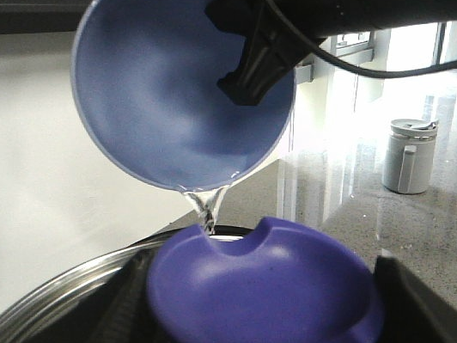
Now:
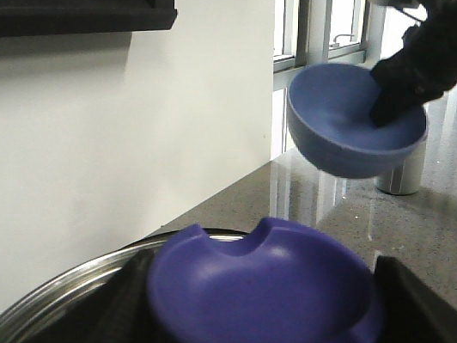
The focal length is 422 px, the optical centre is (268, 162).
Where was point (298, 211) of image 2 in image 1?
[305, 209]
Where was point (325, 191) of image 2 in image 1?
[333, 189]
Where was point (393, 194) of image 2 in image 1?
[401, 193]
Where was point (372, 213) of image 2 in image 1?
[380, 212]
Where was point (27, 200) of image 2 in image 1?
[37, 196]
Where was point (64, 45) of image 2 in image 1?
hidden
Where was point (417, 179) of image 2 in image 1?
[426, 178]
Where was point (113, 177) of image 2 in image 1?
[122, 174]
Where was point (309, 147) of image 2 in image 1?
moved
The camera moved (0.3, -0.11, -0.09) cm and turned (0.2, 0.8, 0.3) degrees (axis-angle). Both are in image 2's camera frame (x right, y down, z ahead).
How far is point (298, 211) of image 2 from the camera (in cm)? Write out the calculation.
Match in image 1: (305, 209)
Lens distortion: small
Corrected for the turn = (305, 209) rotated by (-0.2, -0.8, -0.3) degrees = (299, 210)
Shift in x = 299 - 298 = 1 px, too small to triangulate
Depth by eye ≈ 72.4 cm
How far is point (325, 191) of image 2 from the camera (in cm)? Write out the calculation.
Match in image 1: (333, 189)
Lens distortion: small
Corrected for the turn = (333, 189) rotated by (-0.2, -0.8, -0.3) degrees = (327, 190)
Shift in x = 327 - 325 = 2 px, too small to triangulate
Depth by eye ≈ 80.3 cm
